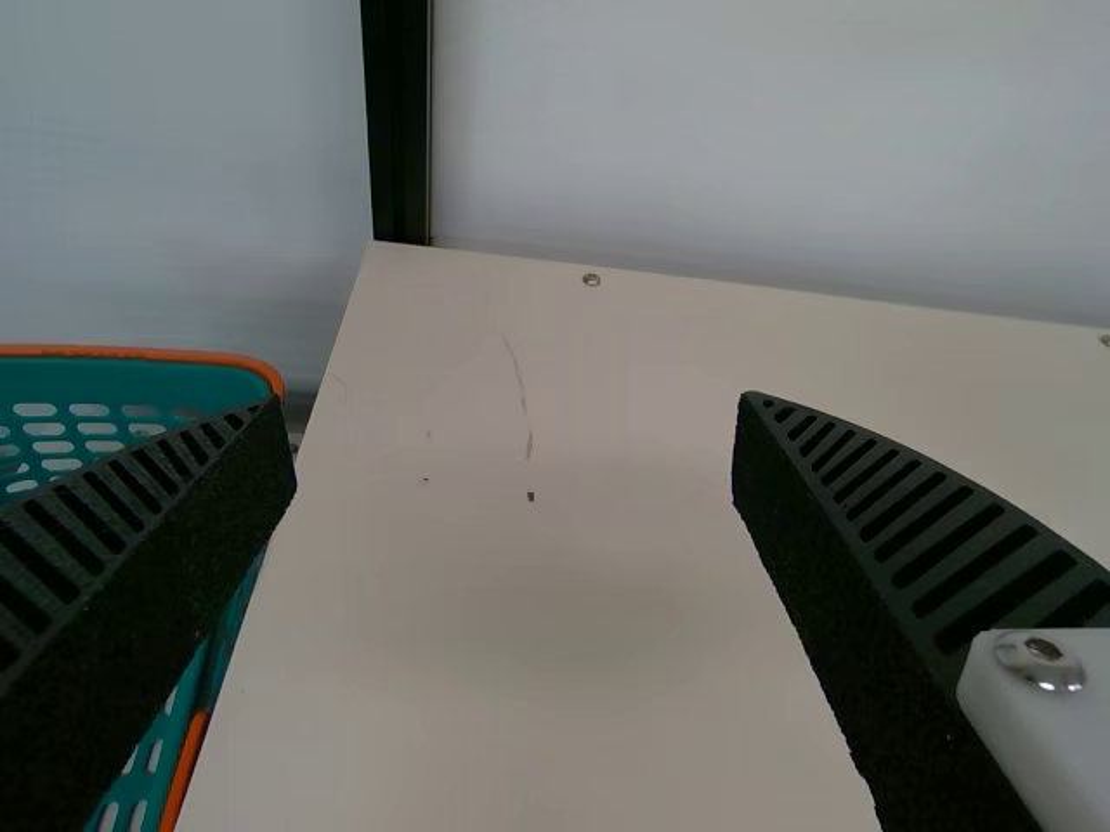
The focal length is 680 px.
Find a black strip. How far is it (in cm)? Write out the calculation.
Location: (410, 189)
Edge pixels: (368, 122), (429, 122)
Span in the image = 429 - 368 = 61 px
Physical span ≈ 4.0 cm
Depth = focal length × physical span / span in the image = 680 × 4.0 / 61 = 44.6 cm
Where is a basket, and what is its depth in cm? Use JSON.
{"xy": [75, 403], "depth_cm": 47.5}
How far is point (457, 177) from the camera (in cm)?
52.6
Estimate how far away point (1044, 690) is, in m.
0.06
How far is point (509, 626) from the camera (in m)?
0.32
